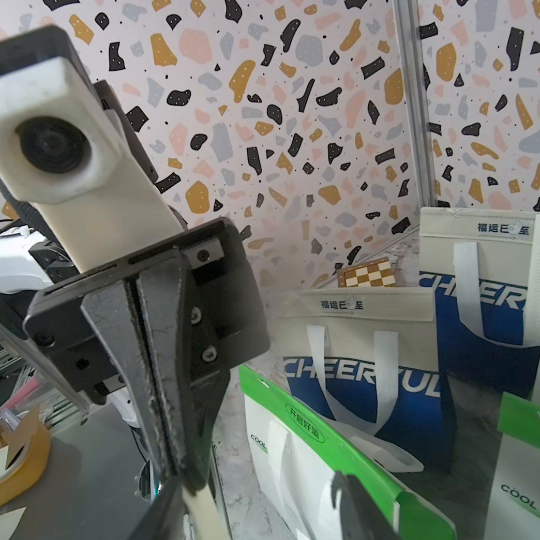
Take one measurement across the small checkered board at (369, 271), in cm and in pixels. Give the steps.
Real size ≈ 12.6 cm
Opposite edges: (337, 273), (393, 271)
Size in pixels = √((393 − 337)² + (273 − 271)²) = 56 px
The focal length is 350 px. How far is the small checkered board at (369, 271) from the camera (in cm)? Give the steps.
Depth = focal length × real size ÷ size in pixels = 350 × 12.6 ÷ 56 = 78.8 cm
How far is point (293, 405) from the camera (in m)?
0.309
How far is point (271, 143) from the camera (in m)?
0.764
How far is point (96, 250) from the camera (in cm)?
15.5
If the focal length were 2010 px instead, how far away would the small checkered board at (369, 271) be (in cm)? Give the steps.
Depth = focal length × real size ÷ size in pixels = 2010 × 12.6 ÷ 56 = 452.2 cm
